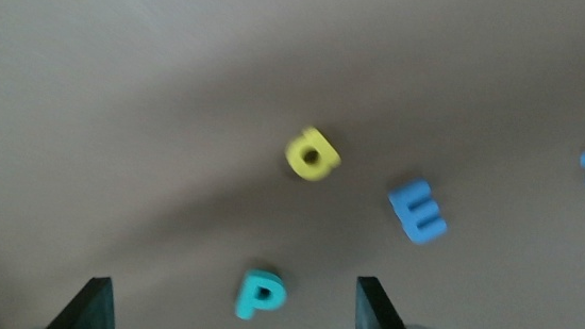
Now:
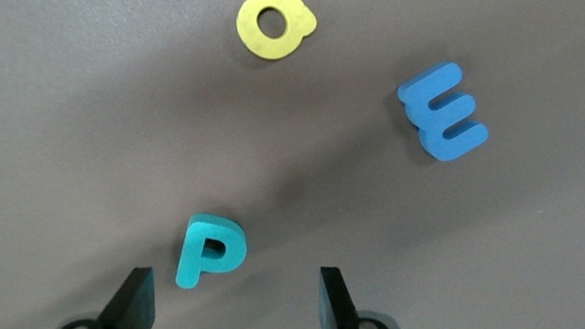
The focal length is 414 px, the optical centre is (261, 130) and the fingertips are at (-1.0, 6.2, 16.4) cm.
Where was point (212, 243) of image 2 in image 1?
[262, 289]
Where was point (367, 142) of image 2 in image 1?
[367, 226]
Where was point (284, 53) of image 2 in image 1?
[319, 178]
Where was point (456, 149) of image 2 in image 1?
[425, 236]
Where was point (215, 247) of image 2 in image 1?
[263, 292]
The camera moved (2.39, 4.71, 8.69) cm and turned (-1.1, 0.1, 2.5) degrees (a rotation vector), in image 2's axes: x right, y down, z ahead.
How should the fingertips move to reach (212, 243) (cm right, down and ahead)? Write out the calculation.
Same point in image 1: (262, 289)
Lens distortion: small
Corrected for the turn = (262, 289) rotated by (1.1, -0.1, -2.5) degrees = (268, 280)
Shift in x = 268 - 212 = 56 px
Pixels from centre = 268 - 261 = 7 px
Depth = (focal length * move right - pixels from centre * move ahead) / shift = (414 * 2.39 - 7 * 8.69) / 56 = (989.46 - 60.83) / 56 = 928.63 / 56 = 16.6 cm
Right of the camera = (x - centre x) * depth / focal length = (212 - 261) * 16.6 / 414 = -2.0 cm
Down from the camera = (y - centre y) * depth / focal length = (243 - 130) * 16.6 / 414 = 4.5 cm
Offset = (right, down, depth) - fingertips = (-2.0, 4.5, 16.6) - (-1.0, 6.2, 16.4) = (-1.0, -1.7, 0.2) cm
Between the fingers? maybe
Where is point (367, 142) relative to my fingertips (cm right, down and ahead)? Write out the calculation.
Same point in image 1: (367, 226)
Lens distortion: small
Corrected for the turn = (367, 226) rotated by (1.1, -0.1, -2.5) degrees = (370, 213)
Shift in y = 213 - 142 = 71 px
Pixels from centre = 213 - 130 = 83 px
Depth = (focal length * move down - pixels from centre * move ahead) / shift = (414 * 4.71 - 83 * 8.69) / 71 = (1949.94 - 721.27) / 71 = 1228.67 / 71 = 17.3 cm
Right of the camera = (x - centre x) * depth / focal length = (367 - 261) * 17.3 / 414 = 4.4 cm
Down from the camera = (y - centre y) * depth / focal length = (142 - 130) * 17.3 / 414 = 0.5 cm
Offset = (right, down, depth) - fingertips = (4.4, 0.5, 17.3) - (-1.0, 6.2, 16.4) = (5.4, -5.7, 0.9) cm
Between the fingers? no
